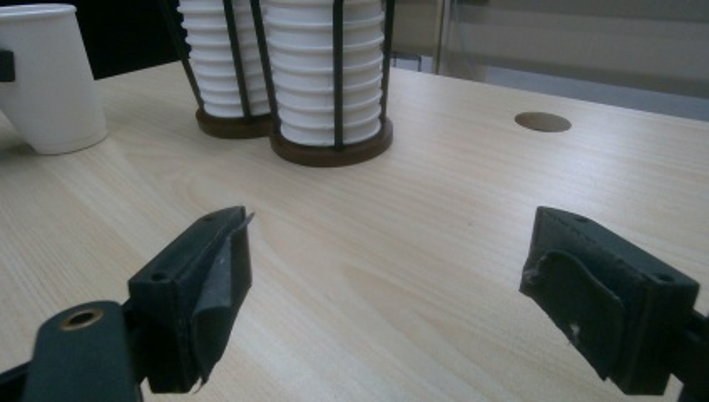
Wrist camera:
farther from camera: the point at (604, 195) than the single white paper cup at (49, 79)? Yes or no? no
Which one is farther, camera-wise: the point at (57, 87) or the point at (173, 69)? the point at (173, 69)
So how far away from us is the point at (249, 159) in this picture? approximately 29.2 centimeters
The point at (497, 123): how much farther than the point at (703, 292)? approximately 16.9 centimeters
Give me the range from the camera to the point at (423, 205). approximately 23.2 centimeters
